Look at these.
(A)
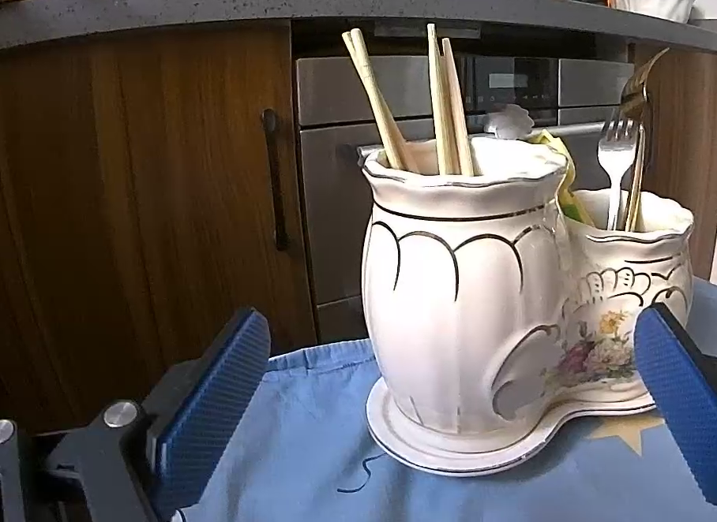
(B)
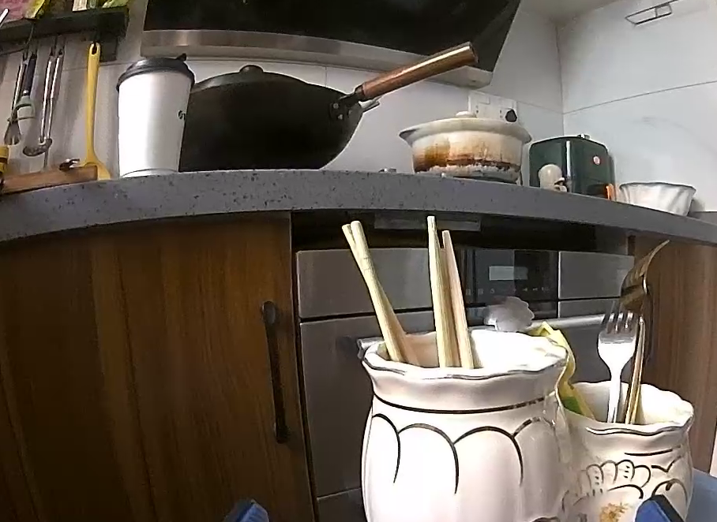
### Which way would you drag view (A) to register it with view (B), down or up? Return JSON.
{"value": "down"}

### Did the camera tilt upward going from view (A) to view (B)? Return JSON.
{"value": "yes"}

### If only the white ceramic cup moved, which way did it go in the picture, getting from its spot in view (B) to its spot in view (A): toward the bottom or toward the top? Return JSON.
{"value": "toward the top"}

